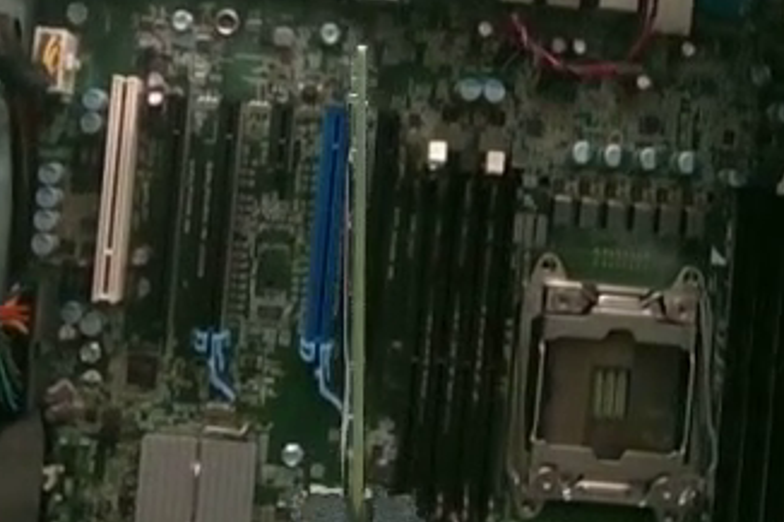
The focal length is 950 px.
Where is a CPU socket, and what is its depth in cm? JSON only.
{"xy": [612, 376], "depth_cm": 36.8}
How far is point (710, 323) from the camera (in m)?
0.37
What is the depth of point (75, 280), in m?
0.37
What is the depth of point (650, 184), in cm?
37.2
